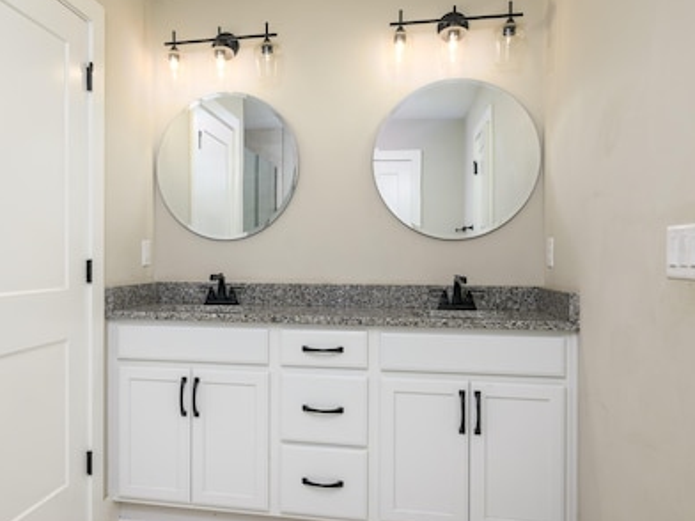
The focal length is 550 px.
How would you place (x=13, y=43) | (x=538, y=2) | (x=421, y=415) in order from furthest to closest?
(x=538, y=2)
(x=421, y=415)
(x=13, y=43)

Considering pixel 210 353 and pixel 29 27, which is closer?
pixel 29 27

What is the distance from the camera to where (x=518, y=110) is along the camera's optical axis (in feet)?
8.61

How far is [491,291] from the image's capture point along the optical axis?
8.60 ft

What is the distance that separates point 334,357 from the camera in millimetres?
2170

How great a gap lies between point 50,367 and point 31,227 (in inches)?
20.0

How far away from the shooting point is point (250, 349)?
219 centimetres

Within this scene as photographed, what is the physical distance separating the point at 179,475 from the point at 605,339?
1.66 metres

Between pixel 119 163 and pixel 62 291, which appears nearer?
pixel 62 291

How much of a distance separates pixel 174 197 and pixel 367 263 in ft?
3.42

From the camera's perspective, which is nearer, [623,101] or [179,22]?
[623,101]

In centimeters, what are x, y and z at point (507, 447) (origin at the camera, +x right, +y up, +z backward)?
(58, -69, -212)

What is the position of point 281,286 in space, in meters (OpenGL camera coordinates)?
(-0.34, -0.13, -2.66)

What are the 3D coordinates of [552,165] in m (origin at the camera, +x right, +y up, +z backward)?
(0.87, 0.41, -2.51)

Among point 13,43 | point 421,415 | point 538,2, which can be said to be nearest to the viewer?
point 13,43

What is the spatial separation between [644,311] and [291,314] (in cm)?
119

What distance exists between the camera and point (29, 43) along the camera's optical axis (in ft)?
5.55

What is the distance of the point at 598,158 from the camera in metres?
1.90

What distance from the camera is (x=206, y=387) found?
2.18 m

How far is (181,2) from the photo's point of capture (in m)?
2.71

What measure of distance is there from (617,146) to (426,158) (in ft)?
3.36

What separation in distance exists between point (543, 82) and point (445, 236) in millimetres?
811

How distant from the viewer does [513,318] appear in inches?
88.7
